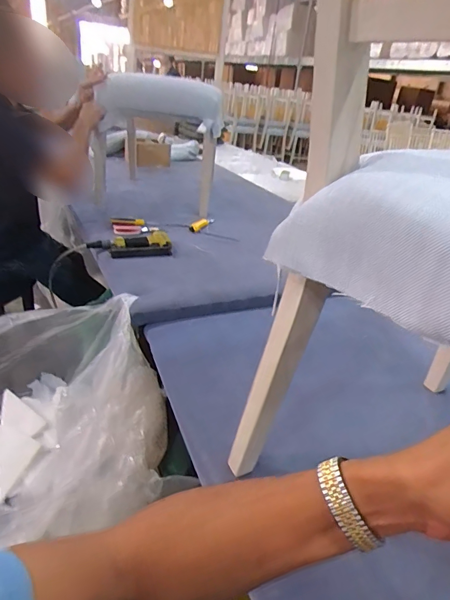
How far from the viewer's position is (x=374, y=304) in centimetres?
38.3

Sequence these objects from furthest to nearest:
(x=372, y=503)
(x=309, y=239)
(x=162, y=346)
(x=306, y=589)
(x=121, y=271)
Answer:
(x=121, y=271), (x=162, y=346), (x=306, y=589), (x=309, y=239), (x=372, y=503)

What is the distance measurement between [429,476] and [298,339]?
0.305 m

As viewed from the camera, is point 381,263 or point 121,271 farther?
point 121,271

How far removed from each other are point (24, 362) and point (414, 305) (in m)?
1.214

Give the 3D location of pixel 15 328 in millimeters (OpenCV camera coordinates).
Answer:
(-604, 83, 1155)

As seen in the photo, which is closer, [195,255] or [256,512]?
[256,512]

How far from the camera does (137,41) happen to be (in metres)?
2.153

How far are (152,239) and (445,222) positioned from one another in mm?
1107

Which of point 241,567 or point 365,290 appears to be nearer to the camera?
point 241,567

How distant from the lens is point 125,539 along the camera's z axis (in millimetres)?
302

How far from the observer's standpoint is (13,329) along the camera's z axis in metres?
1.155

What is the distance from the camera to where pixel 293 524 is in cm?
27.3

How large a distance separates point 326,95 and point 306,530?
15.07 inches

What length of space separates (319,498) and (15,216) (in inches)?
59.28

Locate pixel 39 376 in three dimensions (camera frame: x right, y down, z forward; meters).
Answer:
(-0.586, 0.241, 1.260)

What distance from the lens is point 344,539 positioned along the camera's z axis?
10.62 inches

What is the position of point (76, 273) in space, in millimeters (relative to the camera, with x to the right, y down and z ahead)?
(-604, -107, 1627)

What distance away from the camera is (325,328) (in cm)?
100.2

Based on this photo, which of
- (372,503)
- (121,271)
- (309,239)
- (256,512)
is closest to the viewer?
(372,503)

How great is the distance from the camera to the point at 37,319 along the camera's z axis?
3.734 ft

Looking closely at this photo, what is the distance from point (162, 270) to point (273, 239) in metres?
0.877

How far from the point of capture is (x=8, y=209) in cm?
144.1
